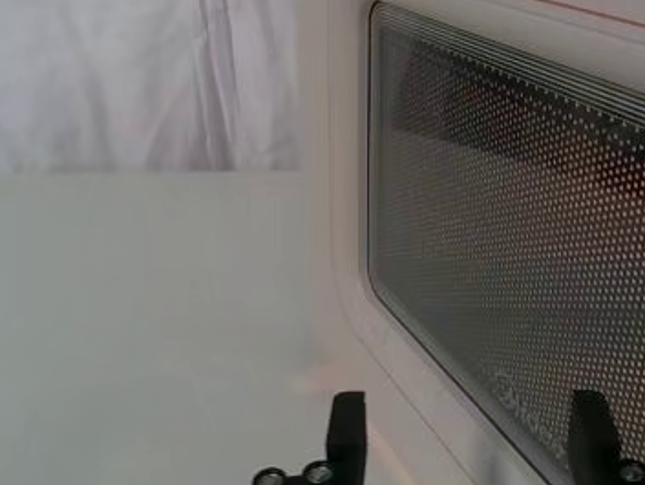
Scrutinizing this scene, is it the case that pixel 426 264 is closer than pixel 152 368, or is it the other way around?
pixel 426 264

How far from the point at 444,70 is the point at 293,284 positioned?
267 millimetres

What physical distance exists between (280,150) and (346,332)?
375 mm

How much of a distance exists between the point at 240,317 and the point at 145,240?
0.129 metres

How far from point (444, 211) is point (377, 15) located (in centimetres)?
7.6

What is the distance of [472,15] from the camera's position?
19.8 centimetres

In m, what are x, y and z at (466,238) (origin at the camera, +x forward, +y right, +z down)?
(0.241, 0.049, -0.001)

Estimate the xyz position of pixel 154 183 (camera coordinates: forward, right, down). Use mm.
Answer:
(632, -139, -50)

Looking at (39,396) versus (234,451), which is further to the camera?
(39,396)

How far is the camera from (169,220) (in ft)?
1.867

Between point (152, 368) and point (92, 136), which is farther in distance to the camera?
point (92, 136)

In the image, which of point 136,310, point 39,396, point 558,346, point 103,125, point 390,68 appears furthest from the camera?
point 103,125

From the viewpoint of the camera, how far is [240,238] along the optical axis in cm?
53.6

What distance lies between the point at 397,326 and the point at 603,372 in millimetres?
119

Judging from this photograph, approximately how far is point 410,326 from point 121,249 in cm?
29.4

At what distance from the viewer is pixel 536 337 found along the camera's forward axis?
0.217 m

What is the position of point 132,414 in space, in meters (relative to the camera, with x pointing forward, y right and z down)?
(0.380, -0.091, 0.083)

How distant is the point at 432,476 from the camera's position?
30.0 centimetres

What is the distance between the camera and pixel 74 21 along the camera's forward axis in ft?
2.162

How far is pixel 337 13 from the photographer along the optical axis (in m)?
0.282

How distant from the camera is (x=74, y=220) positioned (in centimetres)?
57.1

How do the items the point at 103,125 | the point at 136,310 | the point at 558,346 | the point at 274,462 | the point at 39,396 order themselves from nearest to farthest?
the point at 558,346
the point at 274,462
the point at 39,396
the point at 136,310
the point at 103,125

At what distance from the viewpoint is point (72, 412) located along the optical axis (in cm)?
38.4
